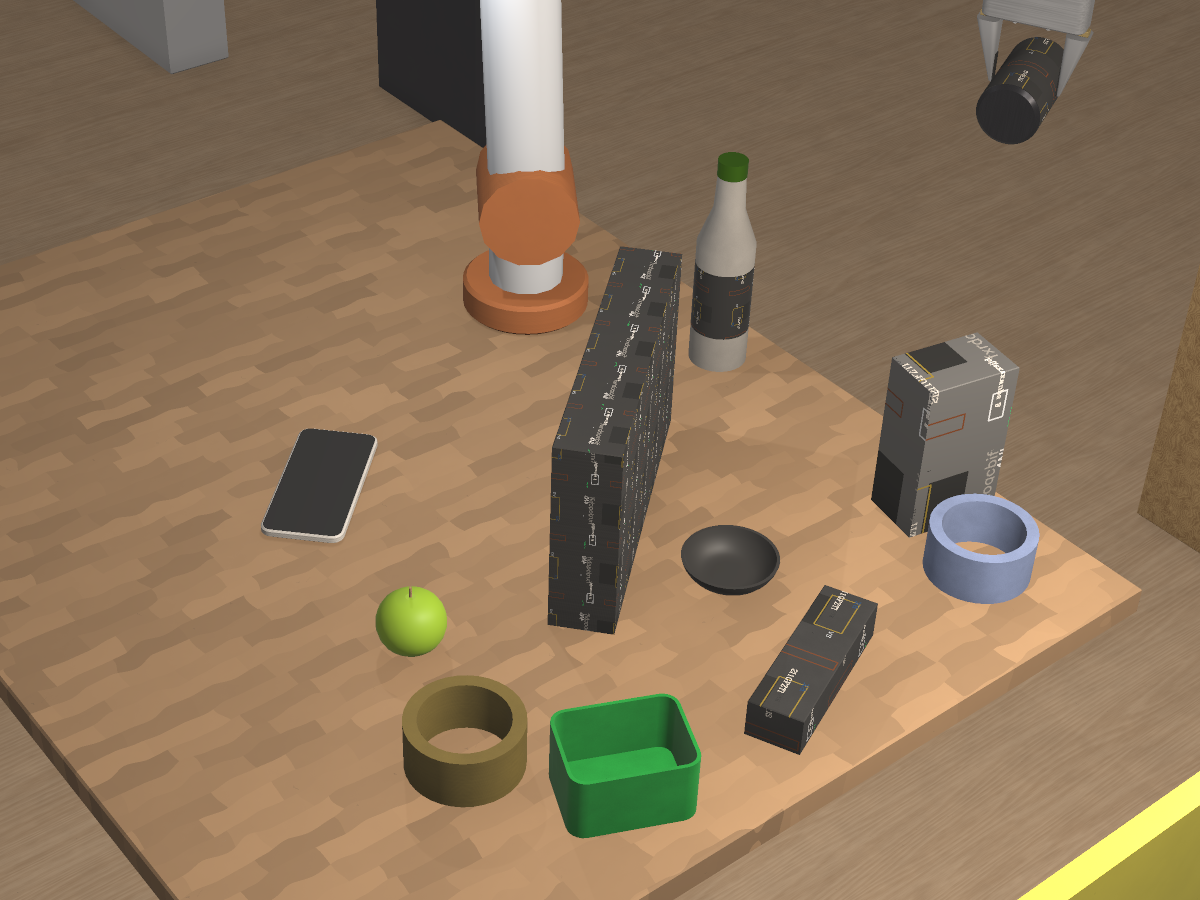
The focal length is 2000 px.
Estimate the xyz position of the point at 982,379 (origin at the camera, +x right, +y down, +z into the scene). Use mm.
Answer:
(340, -63, 1773)

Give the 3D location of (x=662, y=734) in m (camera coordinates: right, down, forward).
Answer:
(0.051, 0.230, 1.613)

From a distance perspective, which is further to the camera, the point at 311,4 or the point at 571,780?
the point at 311,4

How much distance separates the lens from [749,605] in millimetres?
1768

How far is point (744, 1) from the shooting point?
4.692 metres

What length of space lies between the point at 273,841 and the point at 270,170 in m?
2.625

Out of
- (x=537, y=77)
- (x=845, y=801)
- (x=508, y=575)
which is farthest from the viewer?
(x=845, y=801)

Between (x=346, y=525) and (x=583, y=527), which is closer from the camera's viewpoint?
(x=583, y=527)

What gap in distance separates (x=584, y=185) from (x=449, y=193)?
1667 millimetres

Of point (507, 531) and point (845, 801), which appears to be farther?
point (845, 801)

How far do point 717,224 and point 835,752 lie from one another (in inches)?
22.98

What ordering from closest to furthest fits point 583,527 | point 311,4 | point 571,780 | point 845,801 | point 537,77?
point 571,780 → point 583,527 → point 537,77 → point 845,801 → point 311,4

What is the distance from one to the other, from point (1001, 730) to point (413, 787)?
55.52 inches

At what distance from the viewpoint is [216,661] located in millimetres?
1688

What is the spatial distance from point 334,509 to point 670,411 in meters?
0.351

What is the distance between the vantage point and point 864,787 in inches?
106.19

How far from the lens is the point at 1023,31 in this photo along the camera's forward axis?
4.613 metres

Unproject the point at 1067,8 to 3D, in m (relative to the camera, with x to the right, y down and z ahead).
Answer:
(0.457, -0.431, 1.949)

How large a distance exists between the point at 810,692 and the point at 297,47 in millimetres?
3113

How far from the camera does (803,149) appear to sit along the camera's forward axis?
4.124 meters

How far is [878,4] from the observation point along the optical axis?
15.434 ft

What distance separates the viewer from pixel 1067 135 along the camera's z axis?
421.3 centimetres

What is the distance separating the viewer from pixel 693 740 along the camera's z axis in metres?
1.550
